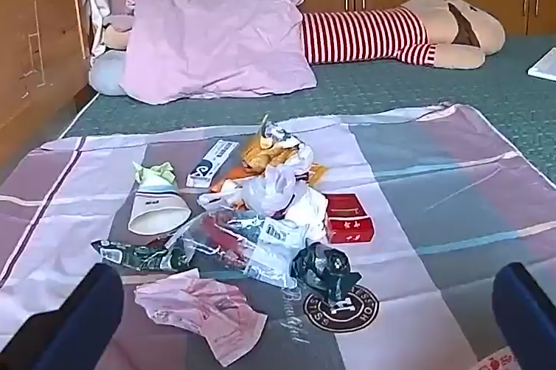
> Does the red box surpass 3 centimetres in width? Yes or no?
Yes.
> how far between the striped plush toy at x=445, y=31 and the red box at x=346, y=220
No need to be exact. Write numbers in words.
Ninety-two centimetres.
> The striped plush toy at x=445, y=31 or the red box, farther from camera?
The striped plush toy.
